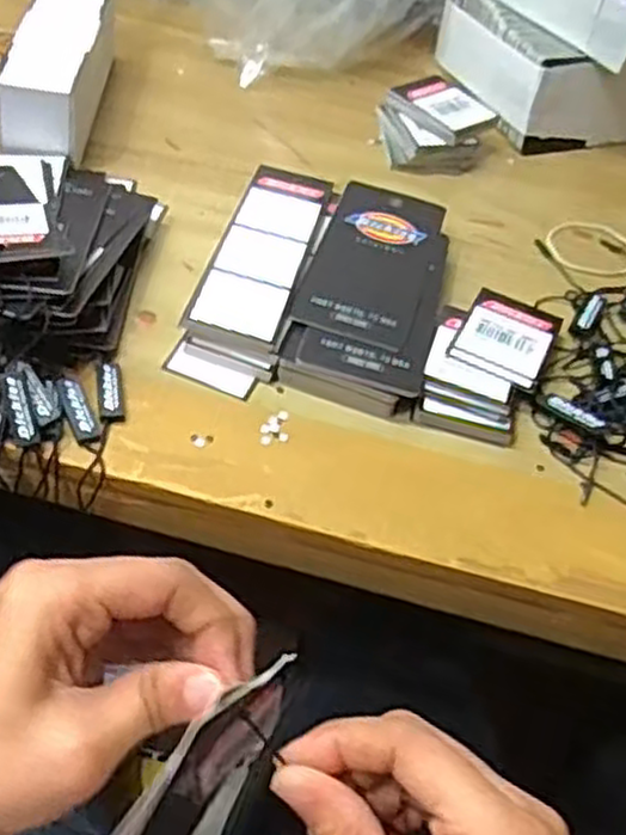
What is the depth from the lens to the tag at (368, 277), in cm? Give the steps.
Edges: (408, 196), (343, 336)
Real size across the line of sight: about 6.9 cm
Size in the image = sqrt((408 - 343)^2 + (336 - 196)^2) = 154 px
Focal length: about 870 px
Distance = focal length * real size / size in the image = 870 * 6.9 / 154 = 39.0 cm
